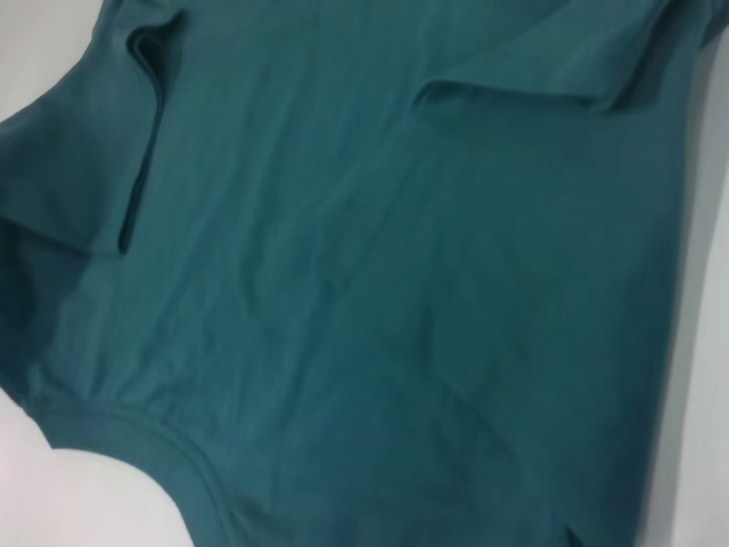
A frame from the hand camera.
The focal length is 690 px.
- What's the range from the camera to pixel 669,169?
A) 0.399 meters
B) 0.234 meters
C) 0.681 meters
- B
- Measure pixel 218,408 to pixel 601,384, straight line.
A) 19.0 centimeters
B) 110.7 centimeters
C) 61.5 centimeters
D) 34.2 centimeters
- A
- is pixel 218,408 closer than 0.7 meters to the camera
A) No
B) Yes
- B
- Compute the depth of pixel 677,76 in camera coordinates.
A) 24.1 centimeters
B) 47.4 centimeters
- A
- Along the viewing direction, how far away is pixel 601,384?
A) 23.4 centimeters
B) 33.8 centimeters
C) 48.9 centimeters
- A
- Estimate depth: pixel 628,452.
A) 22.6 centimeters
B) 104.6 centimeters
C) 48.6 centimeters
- A
